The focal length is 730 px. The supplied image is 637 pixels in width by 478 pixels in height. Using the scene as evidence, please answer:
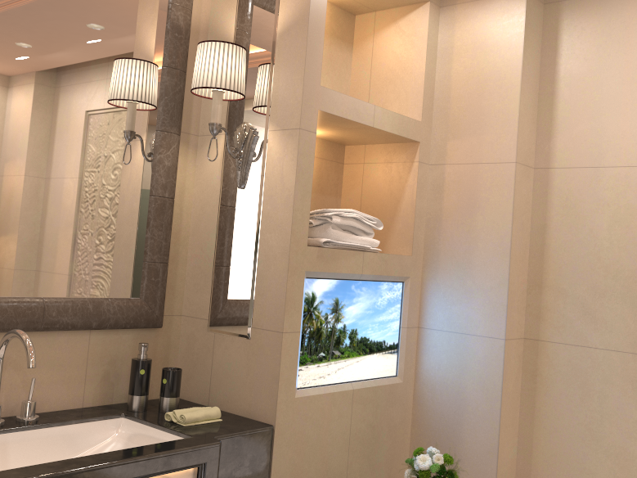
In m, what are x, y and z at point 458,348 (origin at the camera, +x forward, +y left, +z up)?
(2.71, -0.52, -0.41)

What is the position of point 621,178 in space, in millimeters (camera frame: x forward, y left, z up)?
(2501, -1061, 210)

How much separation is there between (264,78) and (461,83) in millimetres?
832

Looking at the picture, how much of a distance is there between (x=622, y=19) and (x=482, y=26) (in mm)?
505

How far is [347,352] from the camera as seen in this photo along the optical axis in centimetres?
254

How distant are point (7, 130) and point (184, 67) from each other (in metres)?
0.66

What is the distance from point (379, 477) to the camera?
8.80 feet

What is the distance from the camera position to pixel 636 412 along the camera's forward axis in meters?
2.42

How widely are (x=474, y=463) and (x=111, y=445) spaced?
1.27 meters

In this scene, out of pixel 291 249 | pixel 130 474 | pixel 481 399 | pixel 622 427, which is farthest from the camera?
pixel 481 399

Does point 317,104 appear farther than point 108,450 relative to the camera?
Yes

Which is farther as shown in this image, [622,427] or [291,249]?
[622,427]

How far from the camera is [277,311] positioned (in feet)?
7.49

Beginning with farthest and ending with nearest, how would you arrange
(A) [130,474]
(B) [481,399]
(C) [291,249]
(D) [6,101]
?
1. (B) [481,399]
2. (C) [291,249]
3. (D) [6,101]
4. (A) [130,474]

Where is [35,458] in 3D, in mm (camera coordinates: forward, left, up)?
(2043, 774, -600)

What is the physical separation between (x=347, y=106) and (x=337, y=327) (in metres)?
0.75

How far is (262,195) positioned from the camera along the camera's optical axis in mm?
2366

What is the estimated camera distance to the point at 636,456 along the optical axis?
241 cm

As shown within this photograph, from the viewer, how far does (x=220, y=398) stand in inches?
95.6

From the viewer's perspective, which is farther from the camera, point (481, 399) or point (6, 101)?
point (481, 399)

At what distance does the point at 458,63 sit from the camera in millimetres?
2795

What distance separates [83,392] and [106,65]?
40.4 inches

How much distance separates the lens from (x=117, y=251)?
2.36 meters
